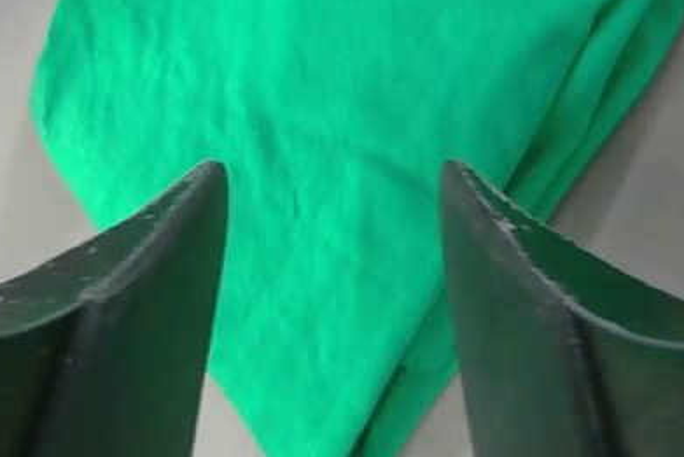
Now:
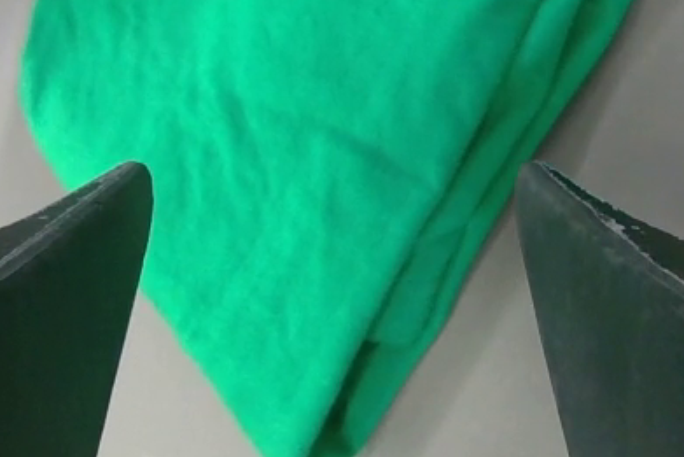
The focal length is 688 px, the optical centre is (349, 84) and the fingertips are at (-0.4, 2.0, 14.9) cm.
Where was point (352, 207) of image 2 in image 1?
[389, 232]
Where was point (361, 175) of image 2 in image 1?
[398, 201]
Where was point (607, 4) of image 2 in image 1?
[650, 44]
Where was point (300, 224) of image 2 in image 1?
[332, 248]
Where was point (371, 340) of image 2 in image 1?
[403, 365]
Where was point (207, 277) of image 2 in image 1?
[232, 296]
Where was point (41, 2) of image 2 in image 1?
[59, 12]
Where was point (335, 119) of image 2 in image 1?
[371, 144]
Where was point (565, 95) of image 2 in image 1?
[605, 130]
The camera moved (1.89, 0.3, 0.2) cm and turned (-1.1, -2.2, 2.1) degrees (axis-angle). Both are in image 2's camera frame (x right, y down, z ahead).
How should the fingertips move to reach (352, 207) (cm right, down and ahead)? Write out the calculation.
Same point in image 1: (389, 232)
Lens distortion: small
Without the rotation = (389, 232) rotated by (1.1, 2.2, -2.1) degrees = (421, 217)
Parallax in x = 421 - 352 = 69 px
Pixels from centre = 421 - 349 = 72 px
Depth = (focal length · move right - pixels from centre · move ahead) / parallax = (688 · 1.89 - 72 · 0.2) / 69 = (1300.32 - 14.4) / 69 = 1285.92 / 69 = 18.6 cm
Right of the camera = (x - centre x) · depth / focal length = (352 - 349) · 18.6 / 688 = 0.1 cm
Down from the camera = (y - centre y) · depth / focal length = (207 - 84) · 18.6 / 688 = 3.3 cm
From the fingertips = (right, down, depth) - fingertips = (0.1, 3.3, 18.6) - (-0.4, 2.0, 14.9) = (0.5, 1.3, 3.7) cm
Between the fingers? no
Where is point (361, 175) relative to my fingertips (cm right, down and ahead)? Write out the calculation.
Same point in image 1: (398, 201)
Lens distortion: small
Without the rotation = (398, 201) rotated by (1.1, 2.2, -2.1) degrees = (428, 185)
Parallax in x = 428 - 361 = 67 px
Pixels from centre = 428 - 349 = 79 px
Depth = (focal length · move right - pixels from centre · move ahead) / parallax = (688 · 1.89 - 79 · 0.2) / 67 = (1300.32 - 15.8) / 67 = 1284.52 / 67 = 19.2 cm
Right of the camera = (x - centre x) · depth / focal length = (361 - 349) · 19.2 / 688 = 0.3 cm
Down from the camera = (y - centre y) · depth / focal length = (175 - 84) · 19.2 / 688 = 2.5 cm
From the fingertips = (right, down, depth) - fingertips = (0.3, 2.5, 19.2) - (-0.4, 2.0, 14.9) = (0.7, 0.5, 4.3) cm
Between the fingers? no
